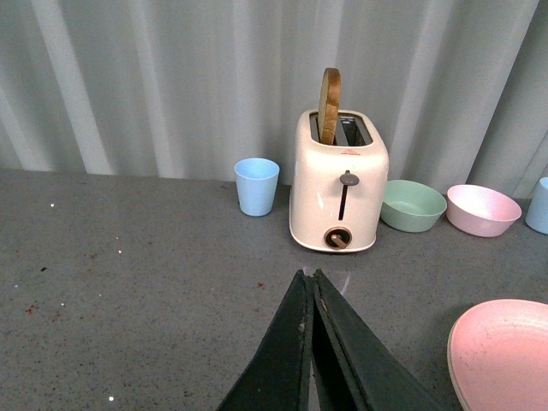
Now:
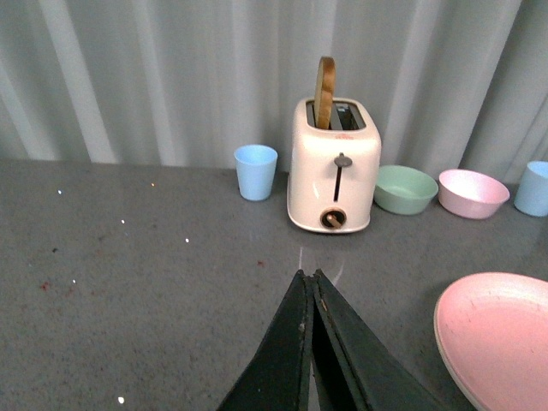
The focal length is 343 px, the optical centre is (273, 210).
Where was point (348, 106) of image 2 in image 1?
[353, 118]
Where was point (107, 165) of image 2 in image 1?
[103, 177]
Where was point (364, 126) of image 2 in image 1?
[371, 141]
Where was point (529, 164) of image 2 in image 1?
[541, 180]
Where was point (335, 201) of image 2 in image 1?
[340, 220]
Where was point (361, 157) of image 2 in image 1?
[368, 174]
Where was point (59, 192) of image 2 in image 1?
[52, 205]
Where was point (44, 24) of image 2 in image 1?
[39, 32]
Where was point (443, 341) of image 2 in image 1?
[459, 377]
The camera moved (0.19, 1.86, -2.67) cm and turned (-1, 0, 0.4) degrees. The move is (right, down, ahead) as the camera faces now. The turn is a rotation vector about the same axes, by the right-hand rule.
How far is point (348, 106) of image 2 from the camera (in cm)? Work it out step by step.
Match in image 1: (353, 118)
Lens distortion: small
With the camera's turn undone = (353, 118) rotated by (1, 0, -0.4) degrees = (353, 111)
Parallax in x = 353 - 348 = 5 px, too small to triangulate
Estimated depth ≈ 63.6 cm
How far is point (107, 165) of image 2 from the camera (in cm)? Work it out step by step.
Match in image 1: (103, 177)
Lens distortion: small
With the camera's turn undone = (103, 177) rotated by (1, 0, -0.4) degrees = (102, 172)
Parallax in y = 172 - 165 = 7 px, too small to triangulate
Estimated depth ≈ 76.0 cm
